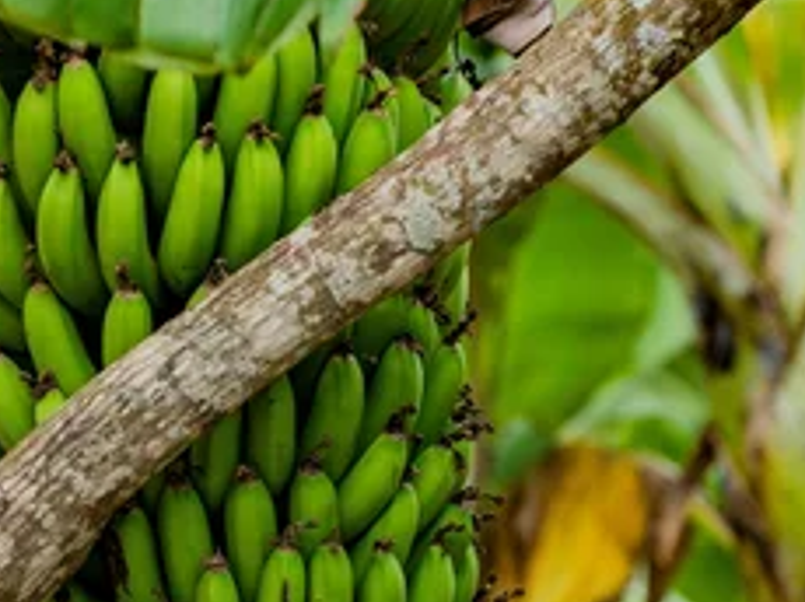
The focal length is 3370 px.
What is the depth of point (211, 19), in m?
2.09
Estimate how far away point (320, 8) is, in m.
2.10
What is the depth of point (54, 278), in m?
2.28
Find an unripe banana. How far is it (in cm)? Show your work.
Pixel: (194, 218)
Edge pixels: (180, 292), (211, 127)
Size in the image = √((211 − 180)² + (292 − 127)²) = 168 px
True size ≈ 11.2 cm
Depth = focal length × true size ÷ size in the image = 3370 × 11.2 ÷ 168 = 224.7 cm
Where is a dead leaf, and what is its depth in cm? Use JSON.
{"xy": [565, 565], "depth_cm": 354.8}
